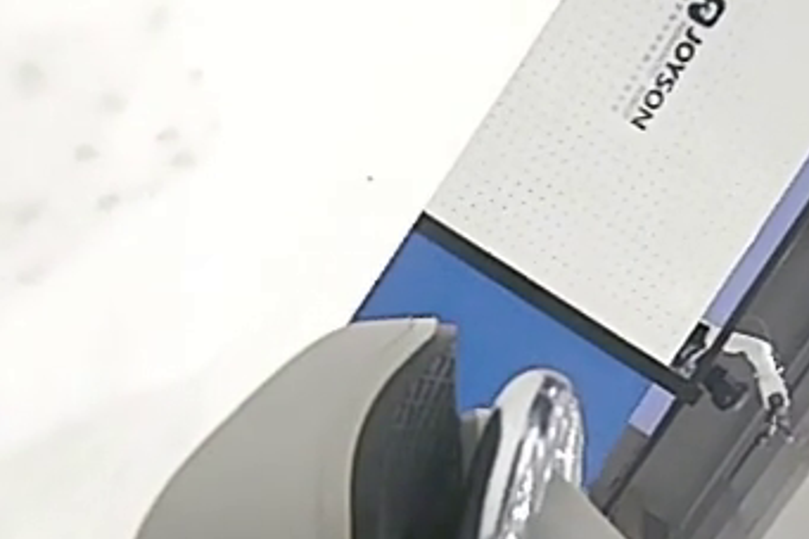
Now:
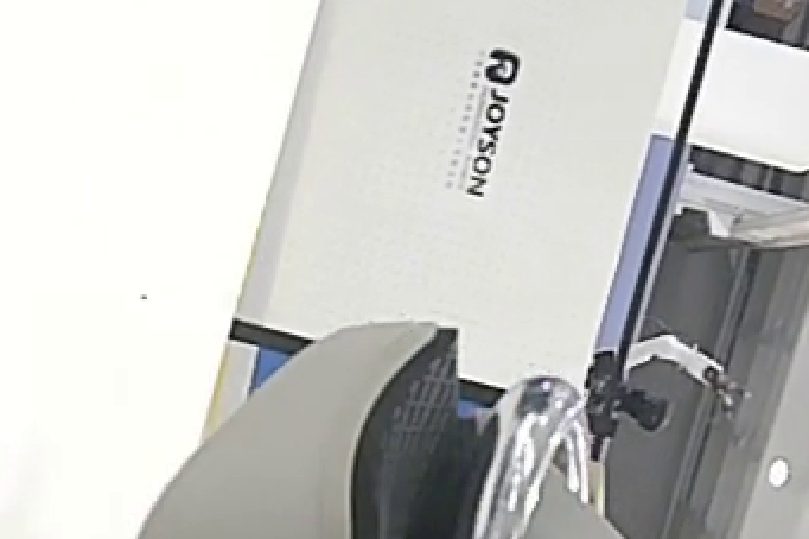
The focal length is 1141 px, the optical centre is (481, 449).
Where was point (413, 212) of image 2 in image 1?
[579, 128]
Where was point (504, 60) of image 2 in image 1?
[710, 0]
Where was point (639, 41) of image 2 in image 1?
out of view
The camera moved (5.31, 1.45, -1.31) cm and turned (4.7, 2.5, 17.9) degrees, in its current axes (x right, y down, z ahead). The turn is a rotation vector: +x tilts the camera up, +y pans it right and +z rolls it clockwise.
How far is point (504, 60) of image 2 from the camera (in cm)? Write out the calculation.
Match in image 1: (710, 0)
Lens distortion: small
Without the rotation = (710, 0) rotated by (-4.7, -2.5, -17.9) degrees = (524, 67)
Shift in x = 524 - 504 = 20 px
Pixels from centre = 524 - 481 = 43 px
Depth = (focal length × move right - pixels from centre × move ahead) / shift = (1141 × 5.31 - 43 × (-1.31)) / 20 = (6058.71 - (-56.33)) / 20 = 6115.04 / 20 = 305.8 cm
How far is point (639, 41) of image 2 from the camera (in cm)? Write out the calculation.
Match in image 1: out of view, so can't triangulate
Depth ≈ 303.4 cm
